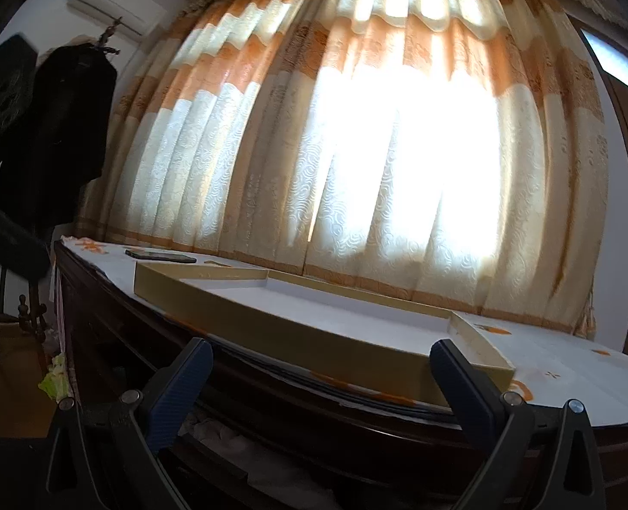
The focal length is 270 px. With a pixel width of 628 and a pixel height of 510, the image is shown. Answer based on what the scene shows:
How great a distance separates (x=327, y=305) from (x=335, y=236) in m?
0.367

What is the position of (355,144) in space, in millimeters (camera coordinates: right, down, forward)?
(116, -314, 699)

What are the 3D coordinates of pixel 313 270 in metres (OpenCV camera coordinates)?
(-0.001, 0.043, 0.744)

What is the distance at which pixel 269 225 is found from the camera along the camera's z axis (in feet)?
2.626

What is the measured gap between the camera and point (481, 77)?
58.4cm

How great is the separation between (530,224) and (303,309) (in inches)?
23.60

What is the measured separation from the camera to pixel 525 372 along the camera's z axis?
173mm

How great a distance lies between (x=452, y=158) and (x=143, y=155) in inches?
52.18

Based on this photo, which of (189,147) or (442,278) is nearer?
(442,278)

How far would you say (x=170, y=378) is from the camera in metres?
0.074

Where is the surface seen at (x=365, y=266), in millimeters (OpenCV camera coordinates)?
(137, 31, 690)

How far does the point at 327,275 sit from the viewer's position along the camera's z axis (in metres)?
0.730

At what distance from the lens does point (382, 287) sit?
675mm

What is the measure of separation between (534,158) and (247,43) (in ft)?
3.897

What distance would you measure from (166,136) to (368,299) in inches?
45.11

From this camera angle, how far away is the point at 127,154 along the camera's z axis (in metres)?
1.177

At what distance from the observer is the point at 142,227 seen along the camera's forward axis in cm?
99.0

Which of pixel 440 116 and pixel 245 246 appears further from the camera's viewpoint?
pixel 245 246

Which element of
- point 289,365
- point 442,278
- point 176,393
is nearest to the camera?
point 176,393

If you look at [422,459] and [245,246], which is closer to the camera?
[422,459]

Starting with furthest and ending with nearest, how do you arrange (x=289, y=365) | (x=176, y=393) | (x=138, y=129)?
(x=138, y=129) → (x=289, y=365) → (x=176, y=393)

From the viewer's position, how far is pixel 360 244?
0.701 metres

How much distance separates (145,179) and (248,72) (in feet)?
2.224
